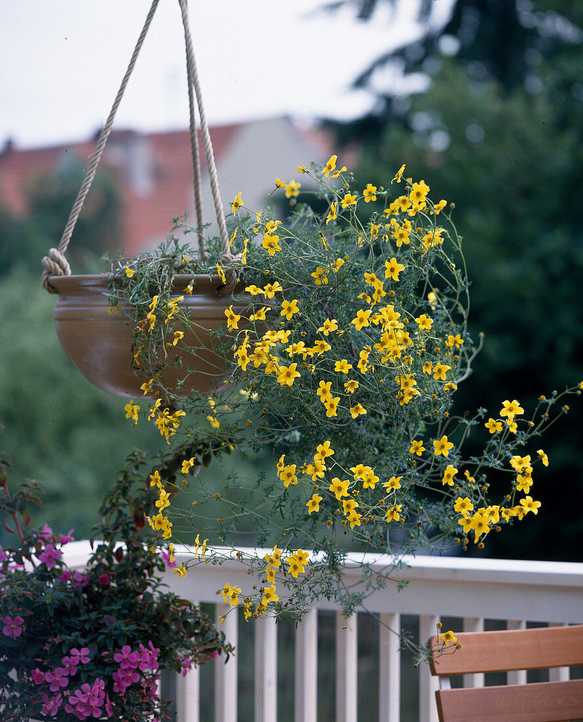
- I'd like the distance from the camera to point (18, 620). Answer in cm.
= 138
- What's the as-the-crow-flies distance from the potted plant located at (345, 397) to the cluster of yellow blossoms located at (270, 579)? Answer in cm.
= 25
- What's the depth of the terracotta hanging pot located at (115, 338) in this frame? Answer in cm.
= 128
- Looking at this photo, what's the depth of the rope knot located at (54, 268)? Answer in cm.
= 133
